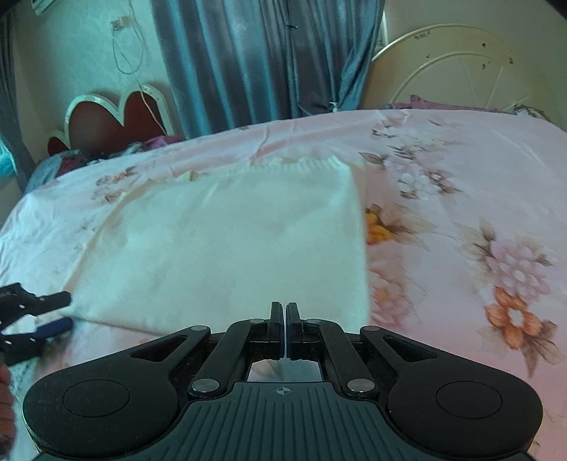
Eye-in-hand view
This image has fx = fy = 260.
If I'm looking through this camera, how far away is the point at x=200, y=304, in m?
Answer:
0.226 meters from the camera.
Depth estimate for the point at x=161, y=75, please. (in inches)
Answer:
53.4 inches, roughly.
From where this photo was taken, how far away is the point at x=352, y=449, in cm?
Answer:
Roughly 3.6 centimeters.
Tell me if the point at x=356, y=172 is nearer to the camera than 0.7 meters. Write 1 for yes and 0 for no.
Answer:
1
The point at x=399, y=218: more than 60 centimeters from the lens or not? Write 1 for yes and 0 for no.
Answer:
0
